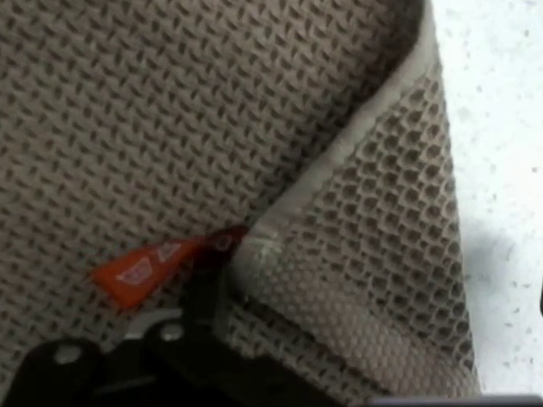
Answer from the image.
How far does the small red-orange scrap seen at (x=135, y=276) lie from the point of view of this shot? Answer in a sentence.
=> That's 15.3 cm.
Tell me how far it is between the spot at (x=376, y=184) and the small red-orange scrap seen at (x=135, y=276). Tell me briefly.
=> ~6.7 cm
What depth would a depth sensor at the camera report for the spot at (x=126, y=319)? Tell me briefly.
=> Roughly 15.9 cm from the viewpoint.
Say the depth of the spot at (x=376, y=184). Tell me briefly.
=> Maybe 15.4 cm.
